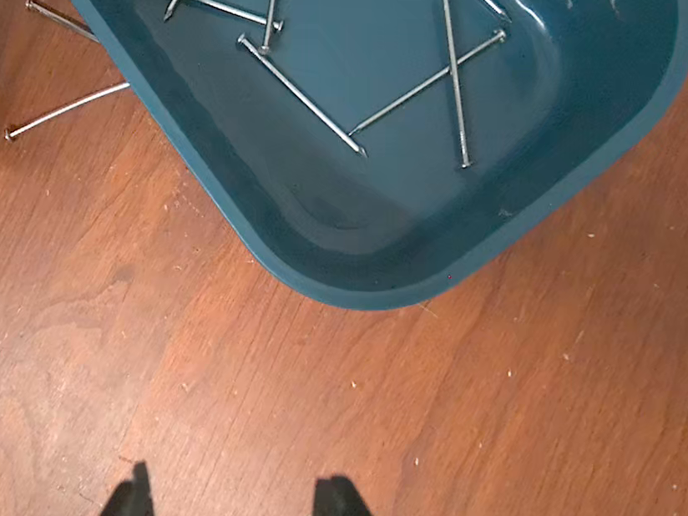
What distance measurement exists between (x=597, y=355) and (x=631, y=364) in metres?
0.013

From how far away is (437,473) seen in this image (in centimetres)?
25.6

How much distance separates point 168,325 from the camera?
244 millimetres

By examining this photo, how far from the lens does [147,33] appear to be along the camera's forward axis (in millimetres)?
235

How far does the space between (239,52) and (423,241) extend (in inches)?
4.35

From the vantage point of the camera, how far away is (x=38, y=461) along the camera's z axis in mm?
242

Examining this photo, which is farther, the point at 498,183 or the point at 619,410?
the point at 619,410

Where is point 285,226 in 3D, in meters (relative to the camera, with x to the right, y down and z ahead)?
(-0.026, -0.013, 0.237)

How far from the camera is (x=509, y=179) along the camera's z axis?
0.230m

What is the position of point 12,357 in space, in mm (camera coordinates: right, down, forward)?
(-152, 43, 239)

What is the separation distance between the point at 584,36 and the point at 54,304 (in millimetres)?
248

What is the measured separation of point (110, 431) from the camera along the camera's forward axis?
0.800 ft

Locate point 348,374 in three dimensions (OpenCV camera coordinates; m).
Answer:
(-0.001, 0.045, 0.251)

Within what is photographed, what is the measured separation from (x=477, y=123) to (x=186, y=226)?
5.21 inches

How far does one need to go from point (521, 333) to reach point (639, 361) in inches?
1.84

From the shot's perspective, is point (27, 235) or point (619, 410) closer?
point (27, 235)

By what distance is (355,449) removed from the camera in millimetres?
252

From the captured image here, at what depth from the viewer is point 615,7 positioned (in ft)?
0.715

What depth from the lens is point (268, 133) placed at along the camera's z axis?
9.53 inches

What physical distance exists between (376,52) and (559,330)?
0.133 meters
